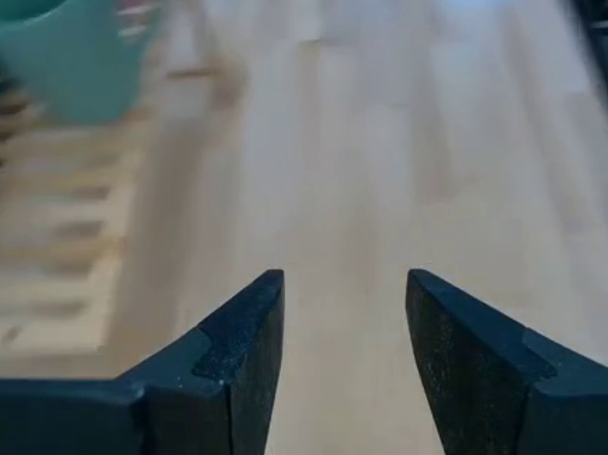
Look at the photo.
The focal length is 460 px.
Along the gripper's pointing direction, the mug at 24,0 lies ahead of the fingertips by 24 centimetres.
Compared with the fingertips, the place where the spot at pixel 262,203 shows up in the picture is higher.
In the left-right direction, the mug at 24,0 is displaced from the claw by 20 centimetres left.
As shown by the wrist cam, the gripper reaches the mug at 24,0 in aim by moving up.
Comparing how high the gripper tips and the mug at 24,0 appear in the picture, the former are lower.
